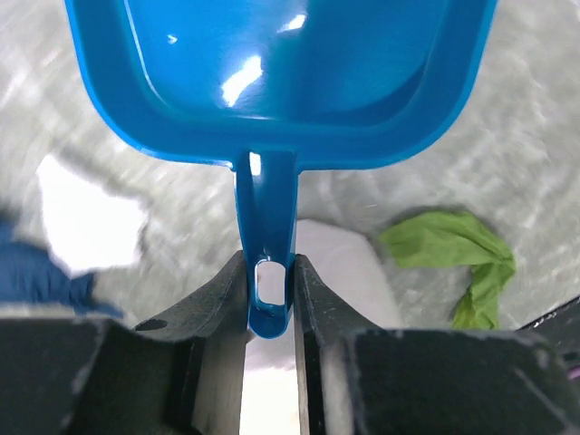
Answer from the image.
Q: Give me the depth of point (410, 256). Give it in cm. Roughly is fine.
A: I'd say 24cm.
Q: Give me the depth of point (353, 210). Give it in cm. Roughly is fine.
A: I'd say 24cm.
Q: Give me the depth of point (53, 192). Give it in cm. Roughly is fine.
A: I'd say 22cm.
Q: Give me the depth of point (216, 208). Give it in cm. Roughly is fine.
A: I'd say 24cm.
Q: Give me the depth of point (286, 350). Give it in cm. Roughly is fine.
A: I'd say 16cm.
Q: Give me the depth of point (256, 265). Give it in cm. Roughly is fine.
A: I'd say 13cm.
